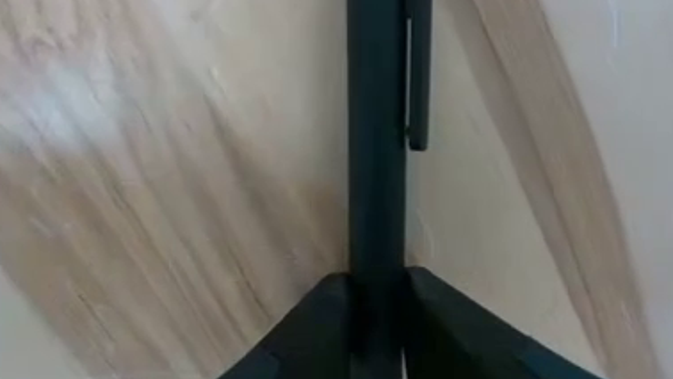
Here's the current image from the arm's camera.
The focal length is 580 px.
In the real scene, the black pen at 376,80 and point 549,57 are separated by 0.032 m, point to point.
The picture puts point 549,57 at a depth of 0.099 m.
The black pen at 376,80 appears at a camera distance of 0.089 m.
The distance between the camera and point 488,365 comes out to 0.068 m.
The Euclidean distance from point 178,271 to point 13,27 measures 0.047 m.
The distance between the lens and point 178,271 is 0.099 m.
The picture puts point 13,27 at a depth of 0.088 m.
